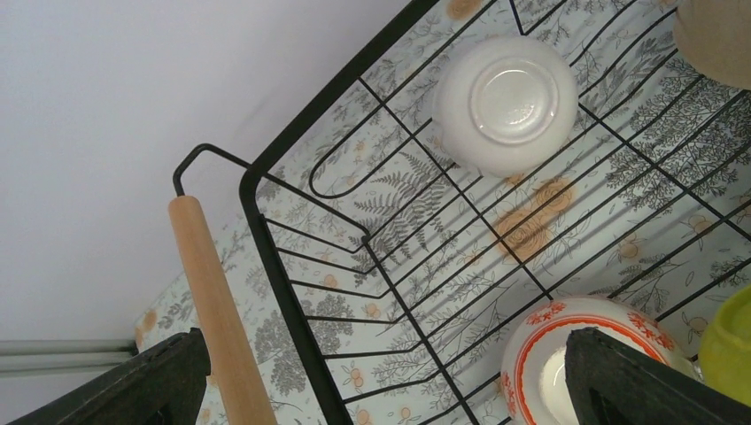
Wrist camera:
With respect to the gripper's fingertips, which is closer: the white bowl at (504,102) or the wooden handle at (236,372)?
the wooden handle
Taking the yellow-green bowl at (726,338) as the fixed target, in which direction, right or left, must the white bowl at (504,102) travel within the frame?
right
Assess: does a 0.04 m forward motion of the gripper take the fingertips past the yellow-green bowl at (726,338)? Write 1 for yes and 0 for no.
0
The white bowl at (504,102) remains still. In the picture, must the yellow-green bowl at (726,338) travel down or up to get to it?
up
